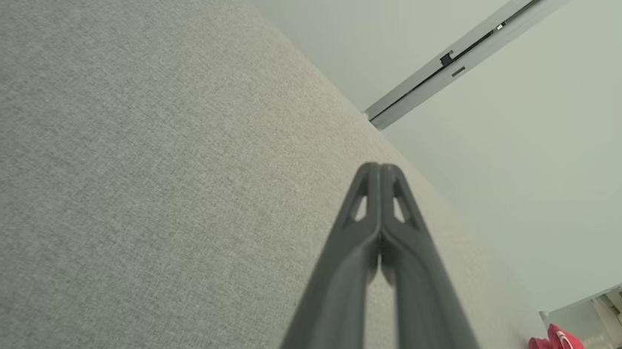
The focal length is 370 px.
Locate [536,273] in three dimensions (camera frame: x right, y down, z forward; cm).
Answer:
(76.7, 34.4, 116.1)

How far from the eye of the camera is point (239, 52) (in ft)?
1.197

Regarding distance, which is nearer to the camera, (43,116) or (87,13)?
(43,116)

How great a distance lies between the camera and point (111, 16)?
273mm

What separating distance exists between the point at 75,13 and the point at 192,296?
0.197m

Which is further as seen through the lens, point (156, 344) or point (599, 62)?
point (599, 62)

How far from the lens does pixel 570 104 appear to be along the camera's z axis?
0.803 metres

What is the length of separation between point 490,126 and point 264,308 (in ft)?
2.720

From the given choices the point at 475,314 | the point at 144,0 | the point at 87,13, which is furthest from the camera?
the point at 475,314

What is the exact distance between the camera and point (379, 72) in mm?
853

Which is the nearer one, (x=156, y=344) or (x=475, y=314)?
(x=156, y=344)

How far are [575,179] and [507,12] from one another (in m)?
0.529

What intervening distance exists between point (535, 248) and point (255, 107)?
3.691 feet

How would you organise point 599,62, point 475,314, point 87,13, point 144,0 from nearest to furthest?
point 87,13
point 144,0
point 475,314
point 599,62

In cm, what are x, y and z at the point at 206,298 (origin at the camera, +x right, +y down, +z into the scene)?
(-5.8, 7.1, 22.3)

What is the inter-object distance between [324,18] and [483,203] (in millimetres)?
687

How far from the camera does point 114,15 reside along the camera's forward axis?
0.275 meters

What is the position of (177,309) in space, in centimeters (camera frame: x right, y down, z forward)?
(-7.1, 7.2, 21.0)

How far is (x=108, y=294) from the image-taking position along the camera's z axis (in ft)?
0.631

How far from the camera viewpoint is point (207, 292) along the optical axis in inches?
8.85

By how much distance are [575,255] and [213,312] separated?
4.172ft

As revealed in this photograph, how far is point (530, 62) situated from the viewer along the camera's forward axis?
30.15 inches

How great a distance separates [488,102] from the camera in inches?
33.14
